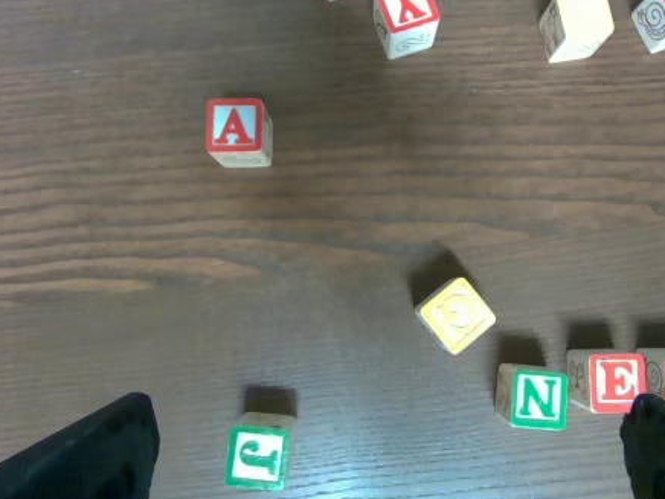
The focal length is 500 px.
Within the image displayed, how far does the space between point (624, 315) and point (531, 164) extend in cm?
10.6

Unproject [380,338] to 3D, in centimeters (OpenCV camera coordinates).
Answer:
(2.8, 5.1, 28.6)

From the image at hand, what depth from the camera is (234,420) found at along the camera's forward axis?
0.937ft

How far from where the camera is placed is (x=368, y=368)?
11.19 inches

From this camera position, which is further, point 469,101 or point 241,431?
point 469,101

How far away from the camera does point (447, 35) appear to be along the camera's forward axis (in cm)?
30.3

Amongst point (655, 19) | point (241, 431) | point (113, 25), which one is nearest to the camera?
point (241, 431)

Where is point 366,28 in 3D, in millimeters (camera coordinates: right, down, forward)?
(22, -138, 306)

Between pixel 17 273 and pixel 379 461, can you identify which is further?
pixel 17 273

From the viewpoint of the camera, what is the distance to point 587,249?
0.283 meters

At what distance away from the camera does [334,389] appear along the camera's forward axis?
0.284 meters

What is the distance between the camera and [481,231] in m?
0.289

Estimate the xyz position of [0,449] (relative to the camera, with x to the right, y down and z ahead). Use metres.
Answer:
(-0.181, 0.110, 0.292)

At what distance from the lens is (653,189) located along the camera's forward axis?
28.4 centimetres

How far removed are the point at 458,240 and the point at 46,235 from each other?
239mm

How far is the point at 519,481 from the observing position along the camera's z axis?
27.2 centimetres

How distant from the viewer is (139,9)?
0.316m

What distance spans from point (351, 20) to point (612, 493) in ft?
1.058

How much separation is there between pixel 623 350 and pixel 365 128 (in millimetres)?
203

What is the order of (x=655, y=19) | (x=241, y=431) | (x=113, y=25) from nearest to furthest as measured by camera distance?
(x=241, y=431) → (x=655, y=19) → (x=113, y=25)

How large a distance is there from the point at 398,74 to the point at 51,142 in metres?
0.211

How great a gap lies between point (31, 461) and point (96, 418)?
13 mm

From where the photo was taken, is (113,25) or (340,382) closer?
(340,382)
